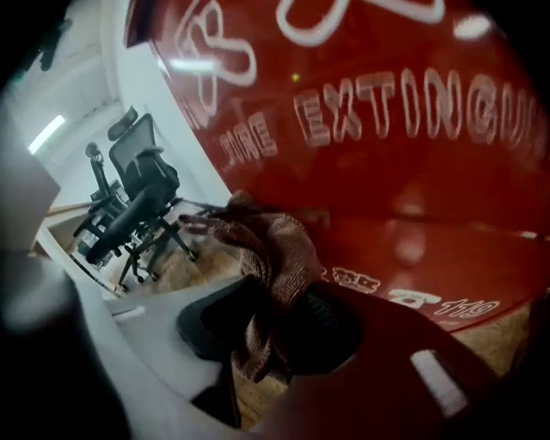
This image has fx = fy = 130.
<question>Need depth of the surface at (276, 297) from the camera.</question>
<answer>0.081m or so.</answer>
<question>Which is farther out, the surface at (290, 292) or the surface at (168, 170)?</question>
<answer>I think the surface at (168, 170).</answer>
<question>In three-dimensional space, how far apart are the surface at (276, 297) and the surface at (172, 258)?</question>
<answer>My estimate is 0.960m.</answer>
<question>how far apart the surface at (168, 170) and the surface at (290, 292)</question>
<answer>Around 0.937m.</answer>
